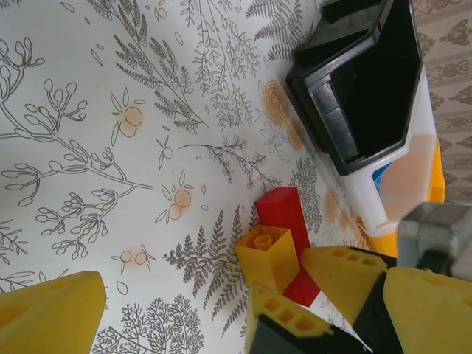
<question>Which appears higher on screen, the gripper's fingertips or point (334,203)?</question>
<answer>point (334,203)</answer>
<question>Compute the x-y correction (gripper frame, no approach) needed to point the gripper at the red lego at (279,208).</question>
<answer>right: 2.9 cm, down: 4.6 cm</answer>
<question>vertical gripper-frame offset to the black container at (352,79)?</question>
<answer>up: 2.4 cm</answer>
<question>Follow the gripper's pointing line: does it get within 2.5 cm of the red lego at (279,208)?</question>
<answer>nope</answer>
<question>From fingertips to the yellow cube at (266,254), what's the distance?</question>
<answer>10.8 cm</answer>
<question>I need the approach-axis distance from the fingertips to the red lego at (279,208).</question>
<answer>12.0 cm</answer>
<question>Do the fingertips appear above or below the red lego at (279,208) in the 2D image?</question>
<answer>below</answer>
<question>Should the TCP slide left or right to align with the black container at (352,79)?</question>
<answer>right</answer>
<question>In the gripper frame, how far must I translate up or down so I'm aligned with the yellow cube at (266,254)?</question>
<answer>down: 6.2 cm</answer>
